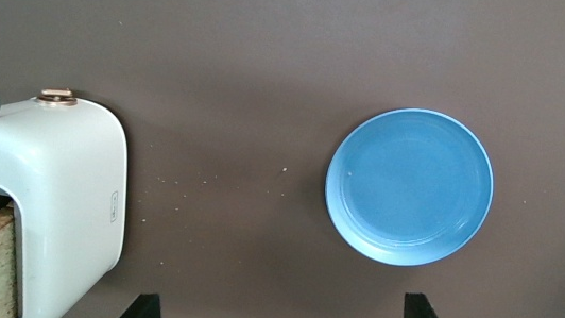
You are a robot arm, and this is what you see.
how far in front of the tool tip is the blue plate located at column 409, row 179, along the approach
I need it in inches. Answer in JSON.
Answer:
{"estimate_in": 13.5}
Work out how the tool tip must move in its own frame to touch the white toaster located at column 50, row 152. I need it in inches. Answer in JSON. Use signs: + is left and up and forward.
Answer:
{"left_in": 8.9, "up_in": 1.5, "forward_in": 8.2}
How far do I shift left or right to line up with the blue plate located at column 409, row 179 (inches)? Answer in JSON. Count left as positive.
Answer:
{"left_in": -5.2}
